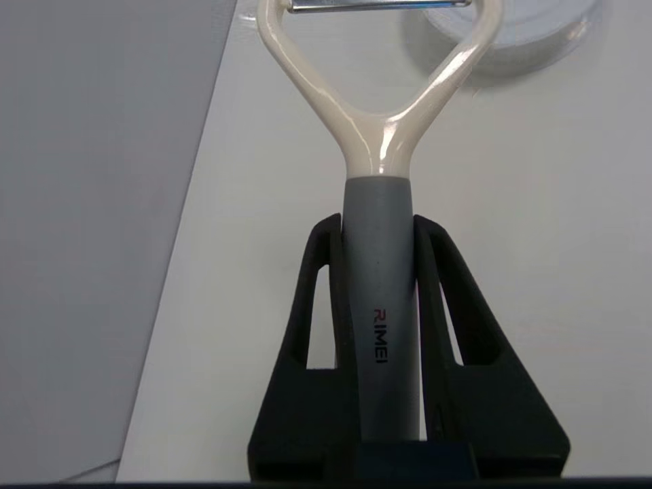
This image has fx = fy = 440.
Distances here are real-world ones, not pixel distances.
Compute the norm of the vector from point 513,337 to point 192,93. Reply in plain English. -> Around 28.3 cm, point to point.
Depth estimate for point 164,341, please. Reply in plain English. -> The depth is 33.4 cm.
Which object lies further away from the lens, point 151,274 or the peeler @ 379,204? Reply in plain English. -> The farther one is point 151,274.
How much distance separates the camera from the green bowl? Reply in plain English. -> I can't tell, because I don't see any green bowl.
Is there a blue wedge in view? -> No
